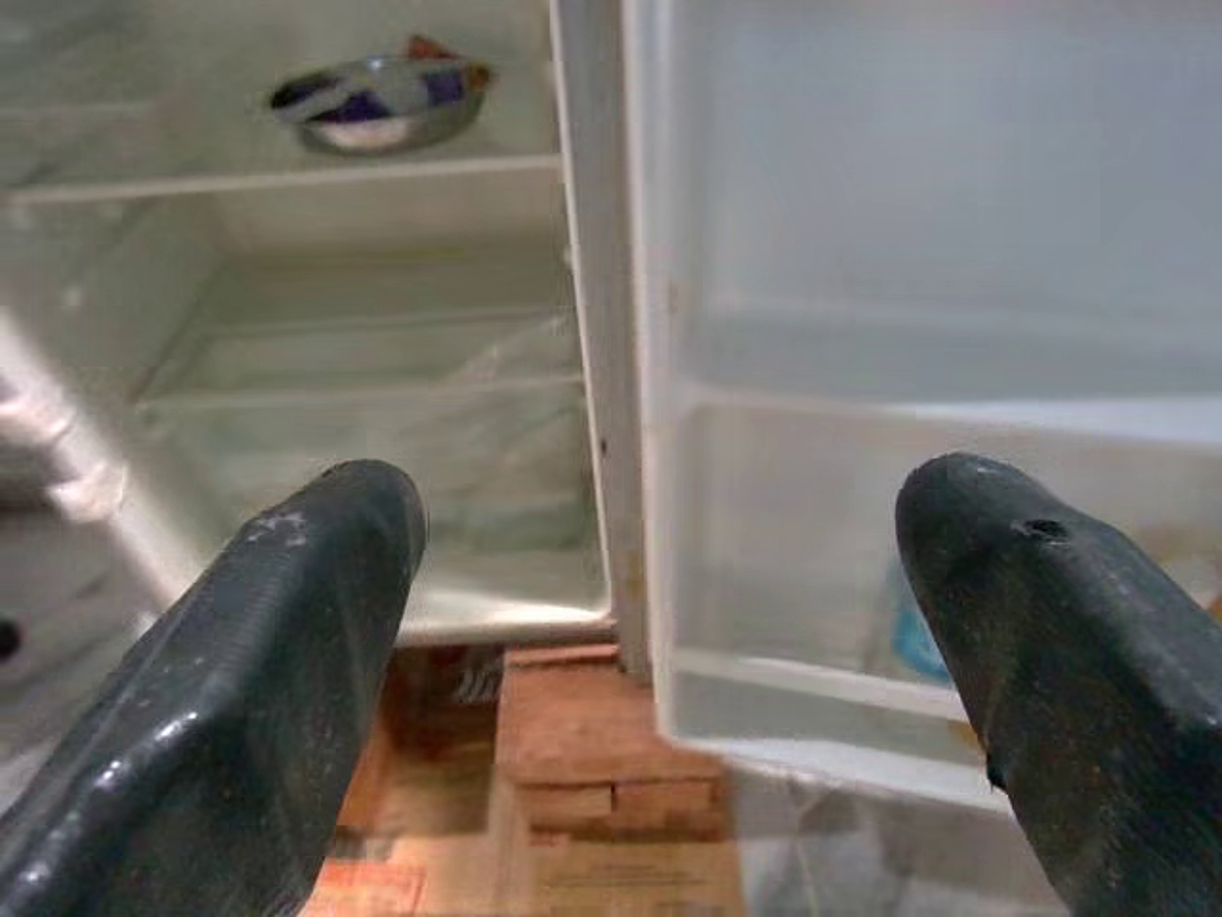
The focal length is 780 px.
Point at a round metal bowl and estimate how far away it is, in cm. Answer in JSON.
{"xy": [373, 100], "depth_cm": 53.8}
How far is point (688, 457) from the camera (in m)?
0.42
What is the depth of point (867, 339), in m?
0.40
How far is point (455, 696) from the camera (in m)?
0.96
